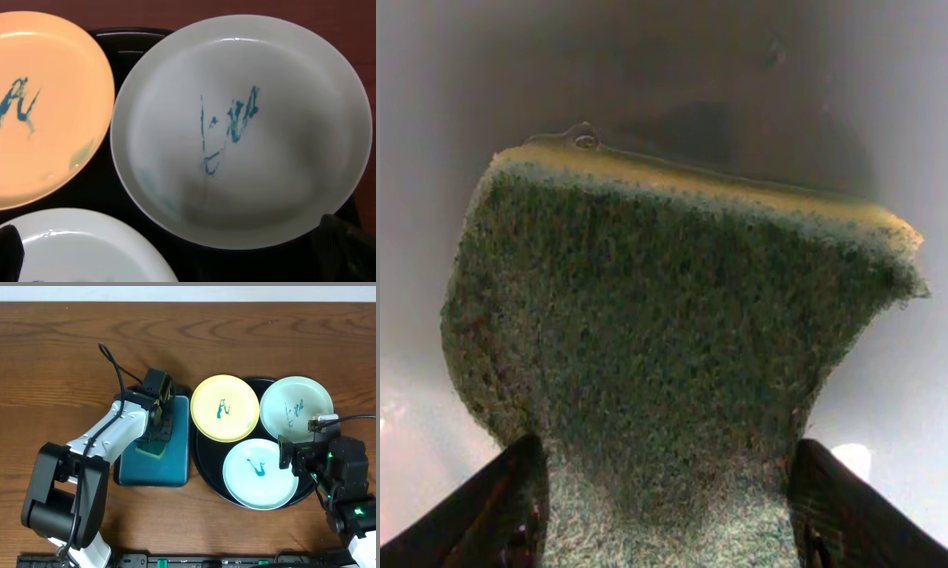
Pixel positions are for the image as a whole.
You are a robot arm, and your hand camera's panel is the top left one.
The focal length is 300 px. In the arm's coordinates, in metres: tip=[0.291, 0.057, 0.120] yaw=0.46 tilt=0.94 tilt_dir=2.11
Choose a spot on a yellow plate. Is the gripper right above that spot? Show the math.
Yellow plate: at (4, 110)
Going straight down, the gripper lands at: (179, 275)
Offset right in the picture: about -0.148 m
Offset up in the picture: about 0.130 m
Picture right, in the arm's axes = (cos(yaw), sin(yaw)) = (cos(0.46), sin(0.46)) = (0.896, 0.444)
Picture up, in the arm's axes = (-sin(yaw), cos(yaw)) = (-0.444, 0.896)
Move = offset right * picture right + offset up * picture up = -0.148 * (0.896, 0.444) + 0.130 * (-0.444, 0.896) = (-0.190, 0.051) m
Target = tip + move = (0.291, 0.057) + (-0.190, 0.051) = (0.101, 0.108) m
Length of the move = sqrt((-0.190)^2 + 0.051^2) = 0.197 m
Lined up (within 0.02 m)? 0.197 >= 0.02, so no
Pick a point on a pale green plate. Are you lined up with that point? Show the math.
Pale green plate: at (241, 132)
Going straight down, the gripper lands at: (179, 275)
Offset right in the picture: about 0.050 m
Offset up in the picture: about 0.097 m
Picture right, in the arm's axes = (cos(yaw), sin(yaw)) = (cos(0.46), sin(0.46)) = (0.896, 0.444)
Picture up, in the arm's axes = (-sin(yaw), cos(yaw)) = (-0.444, 0.896)
Move = offset right * picture right + offset up * picture up = 0.050 * (0.896, 0.444) + 0.097 * (-0.444, 0.896) = (0.002, 0.109) m
Target = tip + move = (0.291, 0.057) + (0.002, 0.109) = (0.293, 0.166) m
Length of the move = sqrt(0.002^2 + 0.109^2) = 0.109 m
Lined up (within 0.02 m)? 0.109 >= 0.02, so no
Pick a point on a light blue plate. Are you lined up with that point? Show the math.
Light blue plate: at (81, 262)
Going straight down, the gripper lands at: (179, 275)
Offset right in the picture: about -0.066 m
Offset up in the picture: about 0.008 m
Picture right, in the arm's axes = (cos(yaw), sin(yaw)) = (cos(0.46), sin(0.46)) = (0.896, 0.444)
Picture up, in the arm's axes = (-sin(yaw), cos(yaw)) = (-0.444, 0.896)
Move = offset right * picture right + offset up * picture up = -0.066 * (0.896, 0.444) + 0.008 * (-0.444, 0.896) = (-0.063, -0.022) m
Target = tip + move = (0.291, 0.057) + (-0.063, -0.022) = (0.228, 0.035) m
Length of the move = sqrt((-0.063)^2 + (-0.022)^2) = 0.067 m
Lined up (within 0.02 m)? 0.067 >= 0.02, so no
